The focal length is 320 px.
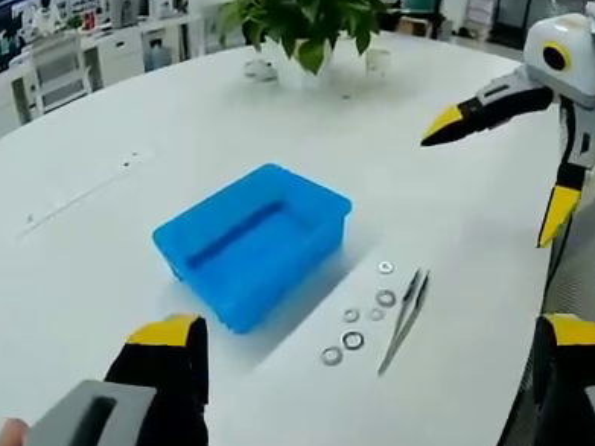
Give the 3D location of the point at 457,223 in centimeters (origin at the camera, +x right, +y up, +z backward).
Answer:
(19.4, -0.4, -36.0)

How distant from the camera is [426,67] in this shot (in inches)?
37.30

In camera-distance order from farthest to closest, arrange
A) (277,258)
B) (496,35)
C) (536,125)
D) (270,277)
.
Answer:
1. (496,35)
2. (536,125)
3. (277,258)
4. (270,277)

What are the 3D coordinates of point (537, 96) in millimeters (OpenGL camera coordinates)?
(220, 114, -220)

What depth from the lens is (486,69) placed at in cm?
101.4

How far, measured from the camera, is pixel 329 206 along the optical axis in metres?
0.336

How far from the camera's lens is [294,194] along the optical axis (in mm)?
370

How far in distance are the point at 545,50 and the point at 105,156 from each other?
2.141 ft

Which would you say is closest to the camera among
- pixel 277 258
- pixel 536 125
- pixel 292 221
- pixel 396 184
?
pixel 277 258

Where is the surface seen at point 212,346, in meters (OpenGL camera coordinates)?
(-0.078, -0.108, -0.262)

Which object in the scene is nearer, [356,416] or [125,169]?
[356,416]

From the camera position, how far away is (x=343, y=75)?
2.735ft

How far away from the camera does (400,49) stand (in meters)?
1.189

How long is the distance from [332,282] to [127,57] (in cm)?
275.5

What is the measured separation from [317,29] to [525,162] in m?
0.494

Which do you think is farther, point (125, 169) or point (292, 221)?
point (125, 169)

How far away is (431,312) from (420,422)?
0.354ft

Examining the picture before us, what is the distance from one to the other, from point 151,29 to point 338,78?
245.9cm

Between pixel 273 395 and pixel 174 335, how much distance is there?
163mm

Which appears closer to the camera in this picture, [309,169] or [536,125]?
[309,169]

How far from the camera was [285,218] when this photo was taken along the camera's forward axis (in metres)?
0.381

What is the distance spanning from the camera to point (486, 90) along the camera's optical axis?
0.251 metres

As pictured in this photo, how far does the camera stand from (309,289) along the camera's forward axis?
30.5 cm
